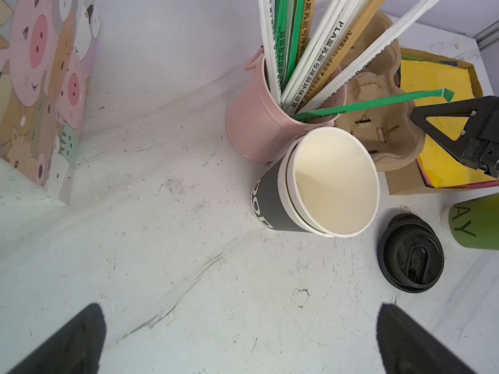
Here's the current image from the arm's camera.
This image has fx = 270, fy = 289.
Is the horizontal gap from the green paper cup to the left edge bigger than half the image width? yes
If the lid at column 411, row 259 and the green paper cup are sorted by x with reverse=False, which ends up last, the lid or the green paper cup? the green paper cup
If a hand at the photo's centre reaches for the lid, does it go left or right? right
